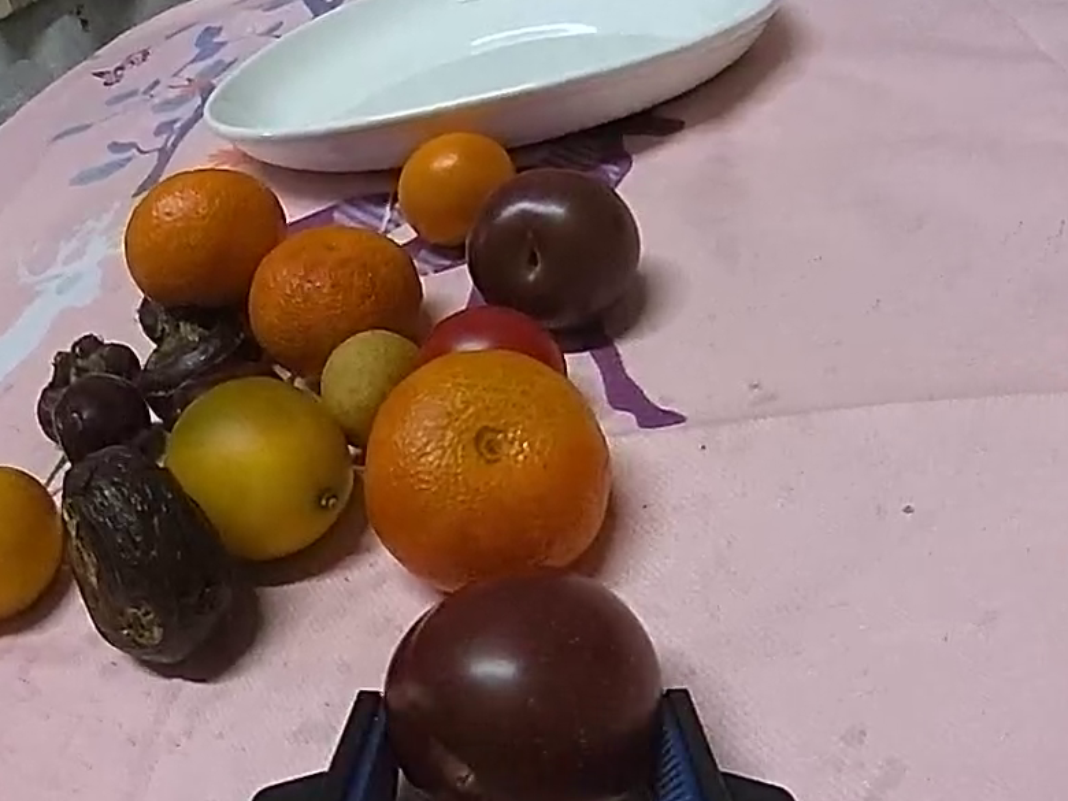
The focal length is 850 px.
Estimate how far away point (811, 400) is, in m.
0.17
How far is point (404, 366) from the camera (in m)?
0.18
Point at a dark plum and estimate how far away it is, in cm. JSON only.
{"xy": [522, 694], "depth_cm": 9.9}
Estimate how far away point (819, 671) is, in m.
0.12
